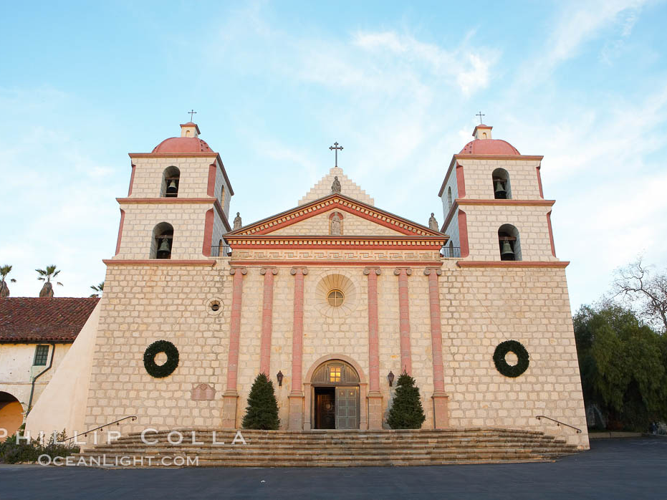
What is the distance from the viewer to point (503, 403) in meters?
20.5

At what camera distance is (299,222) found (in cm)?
2329

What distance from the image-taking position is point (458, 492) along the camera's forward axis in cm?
1012

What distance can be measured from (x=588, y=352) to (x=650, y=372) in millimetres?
5139

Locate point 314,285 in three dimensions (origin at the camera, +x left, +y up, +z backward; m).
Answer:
(0.83, -1.58, -22.27)

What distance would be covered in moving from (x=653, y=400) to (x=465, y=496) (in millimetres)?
20941

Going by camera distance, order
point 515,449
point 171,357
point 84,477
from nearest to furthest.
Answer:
1. point 84,477
2. point 515,449
3. point 171,357

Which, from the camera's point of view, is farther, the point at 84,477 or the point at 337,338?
the point at 337,338

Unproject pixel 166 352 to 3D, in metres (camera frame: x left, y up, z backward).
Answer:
(7.03, -4.33, -21.11)

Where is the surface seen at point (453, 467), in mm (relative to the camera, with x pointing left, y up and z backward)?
(-3645, -6624, -15210)

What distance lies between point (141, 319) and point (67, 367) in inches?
135

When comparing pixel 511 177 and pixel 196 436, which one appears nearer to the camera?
pixel 196 436

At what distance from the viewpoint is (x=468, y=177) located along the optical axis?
24.3 metres

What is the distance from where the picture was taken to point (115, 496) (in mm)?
9997

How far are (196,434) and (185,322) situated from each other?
4.89m

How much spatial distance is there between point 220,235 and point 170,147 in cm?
502

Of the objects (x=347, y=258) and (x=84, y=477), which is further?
(x=347, y=258)

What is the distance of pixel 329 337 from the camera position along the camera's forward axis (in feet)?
70.7

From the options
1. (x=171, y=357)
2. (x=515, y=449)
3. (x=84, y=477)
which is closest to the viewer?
(x=84, y=477)

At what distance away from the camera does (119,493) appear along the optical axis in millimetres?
10380

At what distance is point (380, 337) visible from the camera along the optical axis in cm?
2146

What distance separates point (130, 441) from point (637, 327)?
25947 millimetres

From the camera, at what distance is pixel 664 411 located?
25.2 m
